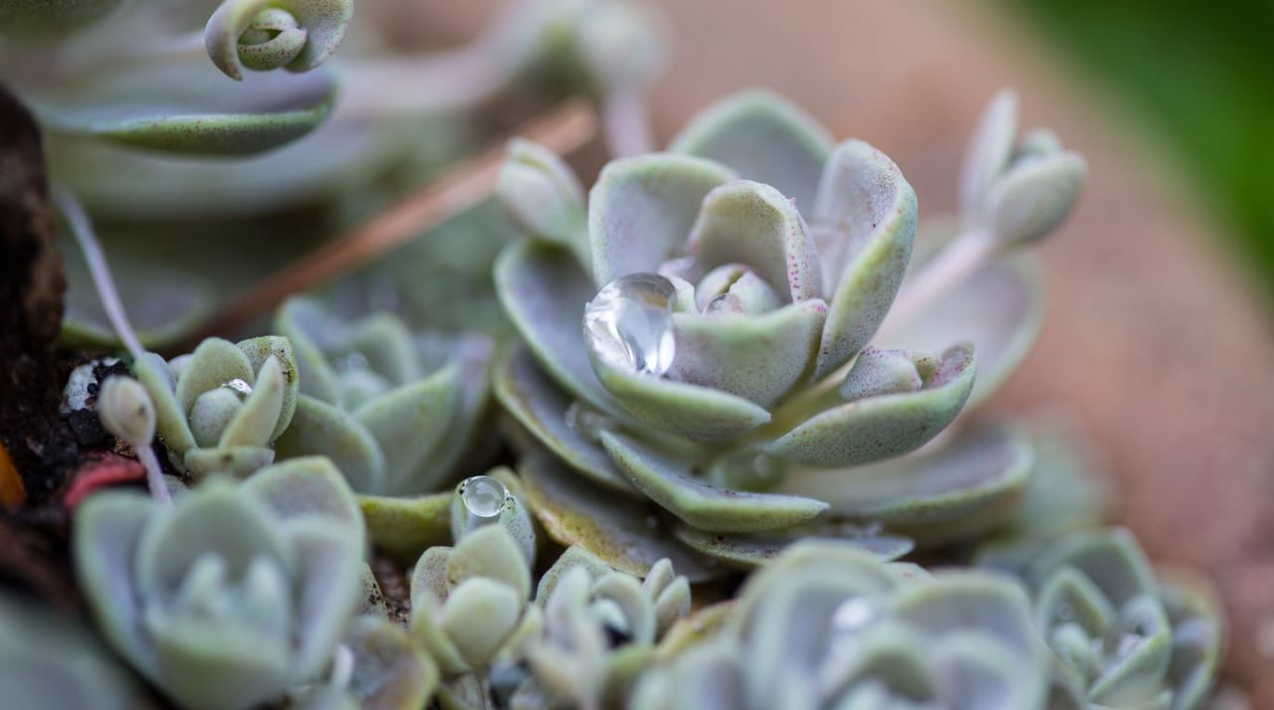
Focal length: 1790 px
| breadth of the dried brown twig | 0.2 centimeters |
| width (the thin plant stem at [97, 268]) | 0.1 centimeters |
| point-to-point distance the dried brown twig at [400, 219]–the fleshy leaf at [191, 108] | 1.8 centimeters |
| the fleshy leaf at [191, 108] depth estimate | 10.3 centimeters |
